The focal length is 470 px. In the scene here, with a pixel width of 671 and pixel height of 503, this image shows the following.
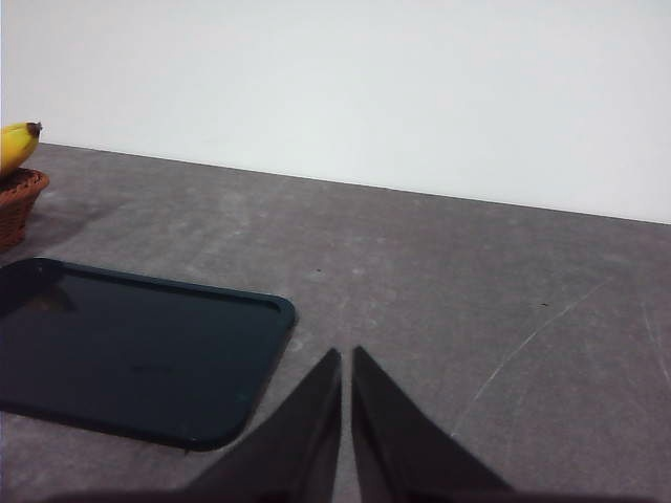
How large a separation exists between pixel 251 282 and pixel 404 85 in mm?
379

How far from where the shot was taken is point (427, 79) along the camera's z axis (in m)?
0.656

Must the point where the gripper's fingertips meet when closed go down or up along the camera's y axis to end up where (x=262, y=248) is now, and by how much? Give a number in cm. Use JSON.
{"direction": "up", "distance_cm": 3.1}

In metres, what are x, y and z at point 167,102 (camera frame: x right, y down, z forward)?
(-0.271, -0.228, 0.730)

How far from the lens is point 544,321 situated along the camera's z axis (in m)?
0.435

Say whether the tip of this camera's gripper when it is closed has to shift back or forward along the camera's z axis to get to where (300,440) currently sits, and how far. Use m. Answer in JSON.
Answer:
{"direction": "back", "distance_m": 0.044}

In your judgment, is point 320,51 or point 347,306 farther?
point 320,51

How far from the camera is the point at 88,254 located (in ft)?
1.550

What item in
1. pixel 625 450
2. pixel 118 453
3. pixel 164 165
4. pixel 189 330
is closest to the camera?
pixel 118 453

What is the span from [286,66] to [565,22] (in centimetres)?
37.2

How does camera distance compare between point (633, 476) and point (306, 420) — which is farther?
point (633, 476)

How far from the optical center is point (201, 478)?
0.070m

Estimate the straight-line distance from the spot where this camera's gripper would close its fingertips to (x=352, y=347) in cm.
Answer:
25.8

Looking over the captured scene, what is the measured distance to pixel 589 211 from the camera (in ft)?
2.282

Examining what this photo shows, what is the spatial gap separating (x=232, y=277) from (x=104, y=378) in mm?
160

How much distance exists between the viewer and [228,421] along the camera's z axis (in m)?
0.292

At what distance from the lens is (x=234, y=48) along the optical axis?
2.233 ft

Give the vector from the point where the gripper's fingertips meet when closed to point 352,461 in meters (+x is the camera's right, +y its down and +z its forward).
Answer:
(0.004, 0.095, 0.156)

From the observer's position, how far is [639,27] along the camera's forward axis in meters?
0.591

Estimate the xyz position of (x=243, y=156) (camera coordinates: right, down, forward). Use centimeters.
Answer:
(-15.8, -14.8, 74.6)

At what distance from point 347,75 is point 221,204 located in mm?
255

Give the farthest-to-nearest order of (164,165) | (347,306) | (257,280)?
(164,165) → (257,280) → (347,306)

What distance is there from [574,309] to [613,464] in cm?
18.8

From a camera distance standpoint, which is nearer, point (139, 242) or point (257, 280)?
point (257, 280)

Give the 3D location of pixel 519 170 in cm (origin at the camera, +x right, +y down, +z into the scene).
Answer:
(25.4, -11.6, 68.6)

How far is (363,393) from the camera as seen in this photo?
0.096 meters

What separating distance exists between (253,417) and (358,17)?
54.3cm
